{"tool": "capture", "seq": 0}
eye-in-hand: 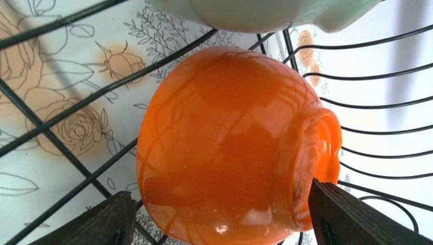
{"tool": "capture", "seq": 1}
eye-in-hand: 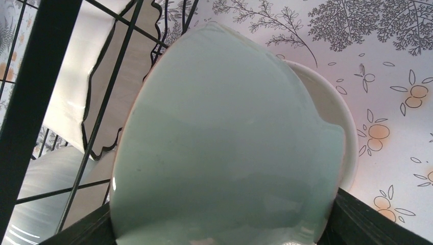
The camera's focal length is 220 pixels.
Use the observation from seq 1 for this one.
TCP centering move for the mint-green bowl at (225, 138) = 0.1 centimeters right; 3.5 centimeters up
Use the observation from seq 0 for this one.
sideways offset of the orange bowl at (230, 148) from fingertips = 0.3 centimeters right
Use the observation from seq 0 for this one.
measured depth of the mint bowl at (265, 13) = 7.0 centimeters
